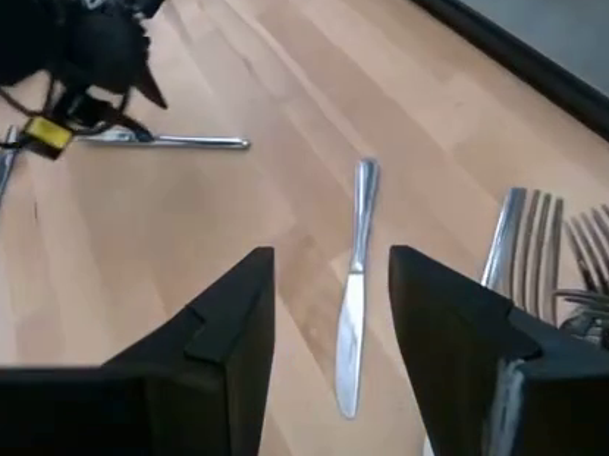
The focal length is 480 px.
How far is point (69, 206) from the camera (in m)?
0.52
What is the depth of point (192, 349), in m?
0.06
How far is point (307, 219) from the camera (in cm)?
42.0
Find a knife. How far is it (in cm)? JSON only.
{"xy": [349, 346], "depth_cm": 35.1}
